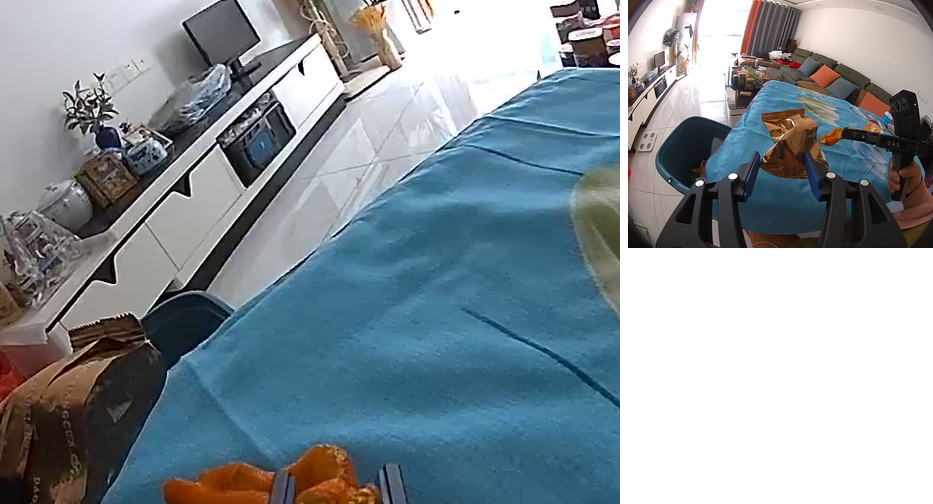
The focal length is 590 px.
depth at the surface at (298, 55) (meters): 2.61
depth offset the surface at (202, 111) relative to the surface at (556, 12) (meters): 1.13
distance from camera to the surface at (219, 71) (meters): 2.42
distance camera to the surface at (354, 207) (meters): 2.00
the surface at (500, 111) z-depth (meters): 0.35
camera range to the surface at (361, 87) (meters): 2.97
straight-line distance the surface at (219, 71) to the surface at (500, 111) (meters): 2.24
